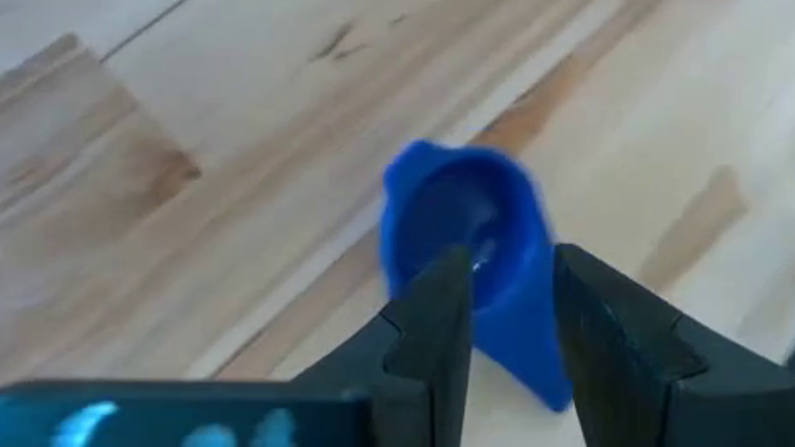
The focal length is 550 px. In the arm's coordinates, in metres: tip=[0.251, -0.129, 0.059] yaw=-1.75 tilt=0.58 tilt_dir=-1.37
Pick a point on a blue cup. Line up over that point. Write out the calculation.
Blue cup: pixel (461, 202)
Spot straight below the gripper: (402, 218)
Error right in the picture ≈ 0.024 m
Error up in the picture ≈ 0.001 m
Picture right, in the arm's axes = (cos(yaw), sin(yaw)) = (cos(-1.75), sin(-1.75)) = (-0.178, -0.984)
Picture up, in the arm's axes = (-sin(yaw), cos(yaw)) = (0.984, -0.178)
Move = error right × picture right + error up × picture up = 0.024 × (-0.178, -0.984) + 0.001 × (0.984, -0.178) = (-0.003, -0.024) m
Target = tip + move = (0.251, -0.129) + (-0.003, -0.024) = (0.248, -0.153) m
Distance to move = √((-0.003)² + (-0.024)²) = 0.024 m
Lined up before moving (within 0.02 m)? 0.024 ≥ 0.02, so no
